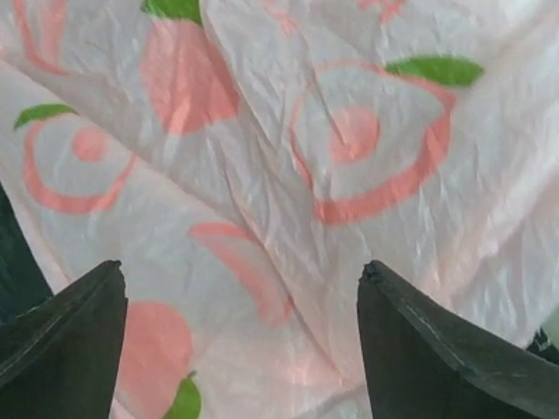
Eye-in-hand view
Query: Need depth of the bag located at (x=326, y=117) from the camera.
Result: approximately 25.6 centimetres
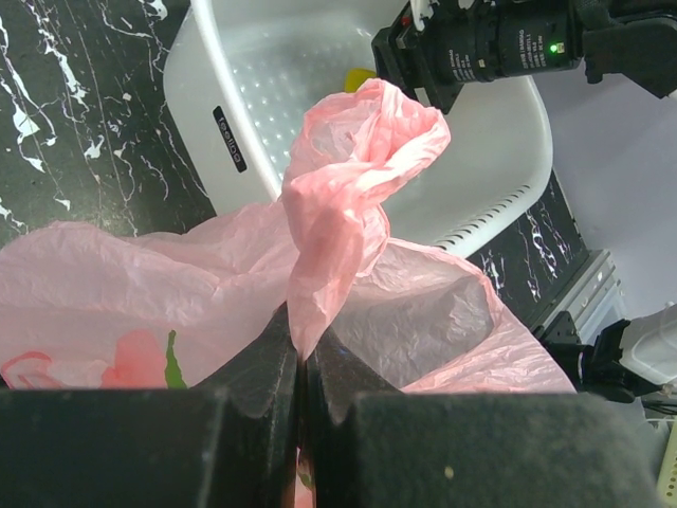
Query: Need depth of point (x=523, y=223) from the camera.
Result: approximately 70.3 centimetres
